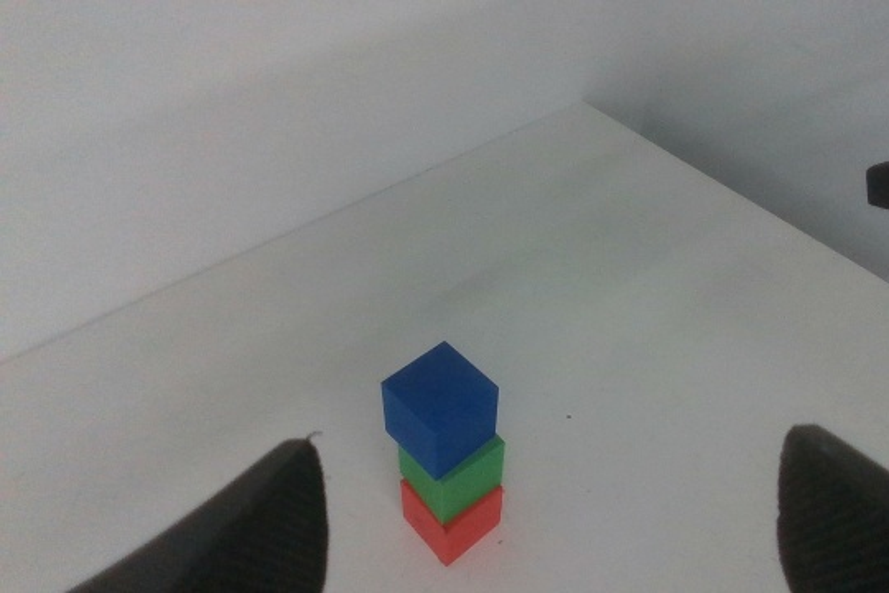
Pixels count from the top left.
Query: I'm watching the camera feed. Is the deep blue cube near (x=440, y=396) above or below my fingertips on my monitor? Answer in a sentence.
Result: The deep blue cube near (x=440, y=396) appears above the fingertips in the frame.
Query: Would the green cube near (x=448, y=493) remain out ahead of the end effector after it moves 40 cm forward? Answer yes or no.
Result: No
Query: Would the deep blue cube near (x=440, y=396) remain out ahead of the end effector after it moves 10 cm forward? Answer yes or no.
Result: Yes
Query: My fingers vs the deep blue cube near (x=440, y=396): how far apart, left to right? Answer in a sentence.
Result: Seen from the wrist camera, the deep blue cube near (x=440, y=396) is offset from the fingertips by 5.3 cm to the left.
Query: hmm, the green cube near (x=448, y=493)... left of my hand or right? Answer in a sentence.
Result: The side of the gripper that the green cube near (x=448, y=493) is on is the left.
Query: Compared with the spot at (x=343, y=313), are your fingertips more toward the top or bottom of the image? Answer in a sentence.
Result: The fingertips are closer to the bottom edge than the spot at (x=343, y=313).
